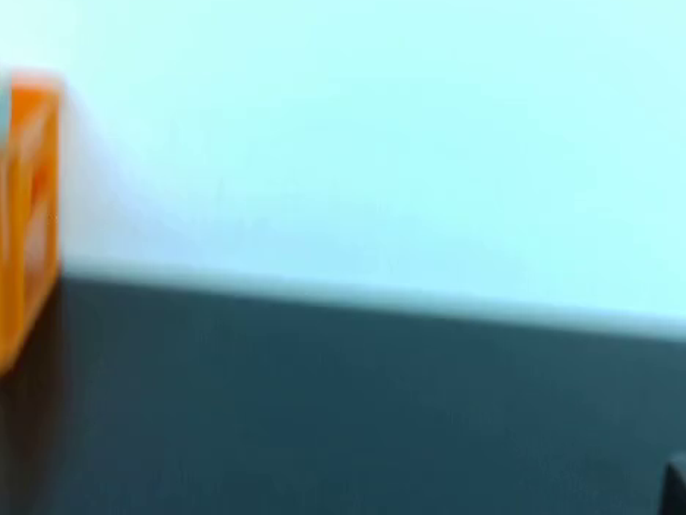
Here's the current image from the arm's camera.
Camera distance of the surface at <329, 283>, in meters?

0.613 m

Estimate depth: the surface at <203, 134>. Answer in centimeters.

58.5 cm

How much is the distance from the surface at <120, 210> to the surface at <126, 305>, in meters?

0.096 m

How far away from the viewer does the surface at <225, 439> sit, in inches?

17.2 in

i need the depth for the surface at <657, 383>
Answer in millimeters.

544 mm

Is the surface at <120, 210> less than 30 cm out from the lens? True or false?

false

